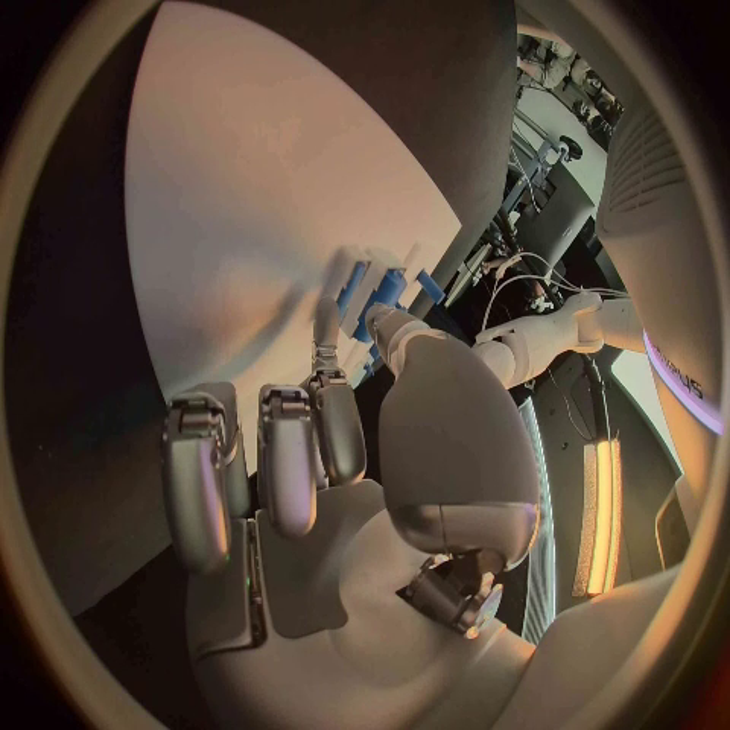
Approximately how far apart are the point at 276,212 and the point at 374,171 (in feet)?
0.194

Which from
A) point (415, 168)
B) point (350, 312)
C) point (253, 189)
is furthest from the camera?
point (350, 312)

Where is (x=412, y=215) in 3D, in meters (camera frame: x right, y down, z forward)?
(0.045, -0.102, 0.154)

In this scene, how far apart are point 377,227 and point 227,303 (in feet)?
0.344

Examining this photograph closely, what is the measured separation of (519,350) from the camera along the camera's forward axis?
0.347 m

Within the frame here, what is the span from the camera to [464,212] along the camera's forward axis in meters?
0.268

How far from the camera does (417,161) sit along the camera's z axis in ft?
0.361

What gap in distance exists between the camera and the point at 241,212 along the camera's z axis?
0.060 m

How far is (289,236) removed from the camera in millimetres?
85

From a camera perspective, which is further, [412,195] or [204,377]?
[412,195]

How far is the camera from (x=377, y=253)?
14.5 cm

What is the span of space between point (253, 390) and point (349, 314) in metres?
0.089

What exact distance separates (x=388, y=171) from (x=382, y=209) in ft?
0.075

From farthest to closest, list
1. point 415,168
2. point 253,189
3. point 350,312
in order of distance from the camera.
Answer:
point 350,312, point 415,168, point 253,189

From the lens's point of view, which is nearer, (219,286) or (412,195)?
(219,286)

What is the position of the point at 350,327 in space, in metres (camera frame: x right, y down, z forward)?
(-0.008, -0.025, 0.172)

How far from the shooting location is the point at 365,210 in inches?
4.38

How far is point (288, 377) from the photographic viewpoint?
18.0cm

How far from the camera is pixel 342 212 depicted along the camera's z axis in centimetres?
9.9

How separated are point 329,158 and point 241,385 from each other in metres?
0.122

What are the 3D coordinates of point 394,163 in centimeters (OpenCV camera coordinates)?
(2.1, -9.5, 9.8)

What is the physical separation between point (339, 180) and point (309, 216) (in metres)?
0.021

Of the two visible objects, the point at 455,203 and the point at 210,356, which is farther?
the point at 455,203
